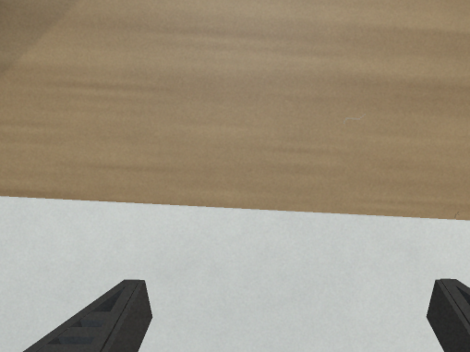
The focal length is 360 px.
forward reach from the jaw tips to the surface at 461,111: 3.9 cm.
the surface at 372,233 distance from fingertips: 4.9 cm.
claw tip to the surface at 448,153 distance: 6.7 cm.
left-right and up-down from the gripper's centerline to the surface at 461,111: Right 5.1 cm, up 3.6 cm.
